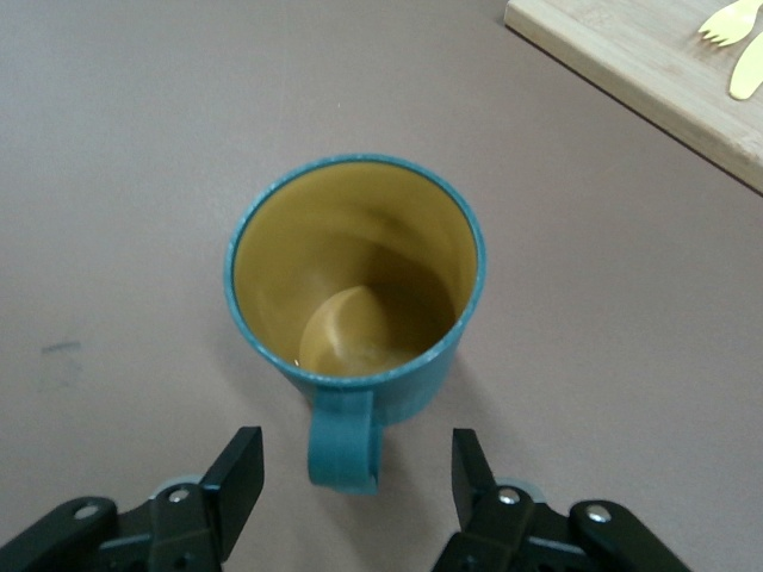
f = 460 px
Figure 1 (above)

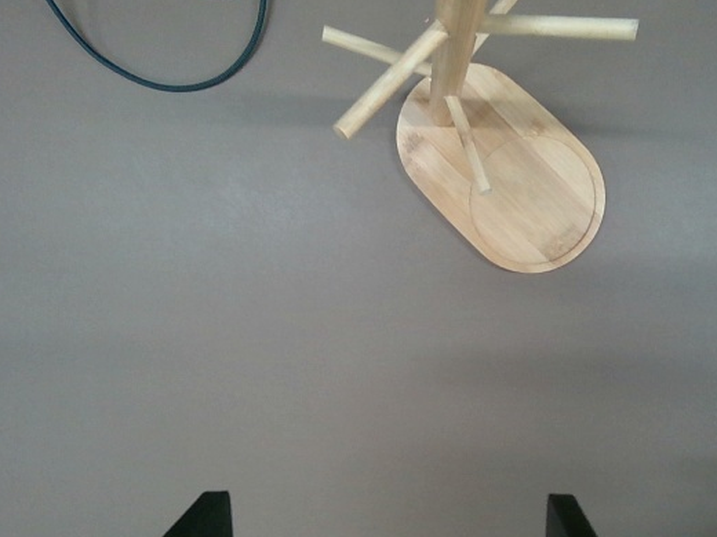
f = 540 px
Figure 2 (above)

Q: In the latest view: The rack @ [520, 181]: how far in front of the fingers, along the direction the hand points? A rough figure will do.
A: 354mm
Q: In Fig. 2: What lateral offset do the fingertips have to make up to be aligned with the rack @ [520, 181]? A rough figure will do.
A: 102mm right
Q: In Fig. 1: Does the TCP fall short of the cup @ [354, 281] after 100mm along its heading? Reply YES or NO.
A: NO
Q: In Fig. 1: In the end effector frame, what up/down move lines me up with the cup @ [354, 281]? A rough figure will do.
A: 60mm up
